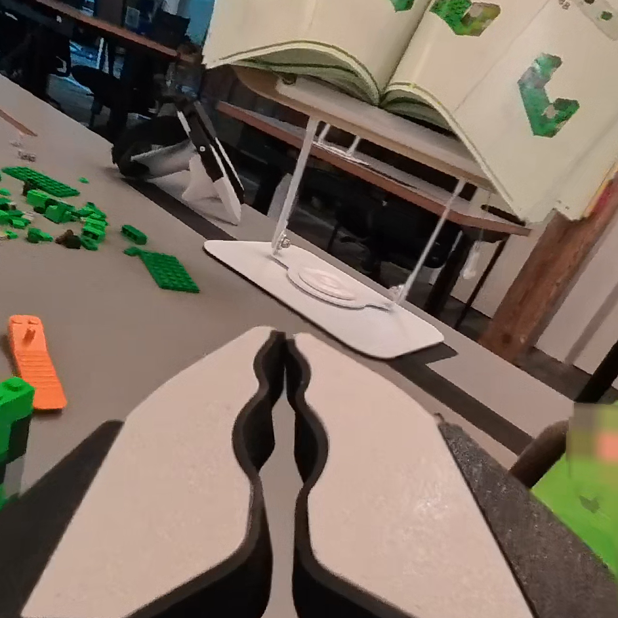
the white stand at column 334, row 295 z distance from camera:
0.51 m
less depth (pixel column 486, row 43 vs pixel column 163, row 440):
pixel column 163, row 440
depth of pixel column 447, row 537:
0.07 m
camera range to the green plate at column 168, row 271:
0.43 m
